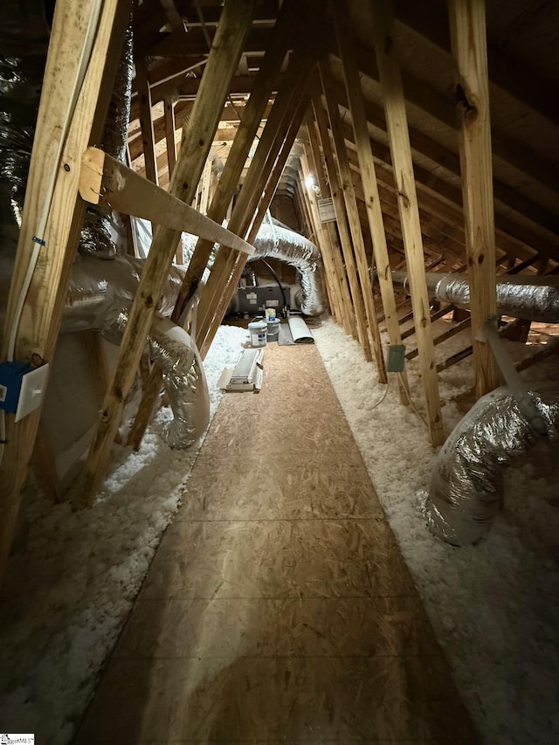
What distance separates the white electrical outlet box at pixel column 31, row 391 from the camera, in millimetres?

Approximately 786 millimetres.

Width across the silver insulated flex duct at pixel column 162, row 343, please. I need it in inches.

About 15.6 inches across.

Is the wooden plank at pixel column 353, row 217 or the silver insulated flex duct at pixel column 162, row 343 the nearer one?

The silver insulated flex duct, by the look of it.

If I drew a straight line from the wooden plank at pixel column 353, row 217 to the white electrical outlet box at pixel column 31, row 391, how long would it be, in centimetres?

Somewhere around 187.0 centimetres.

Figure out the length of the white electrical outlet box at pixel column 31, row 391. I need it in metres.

0.139 metres, roughly.

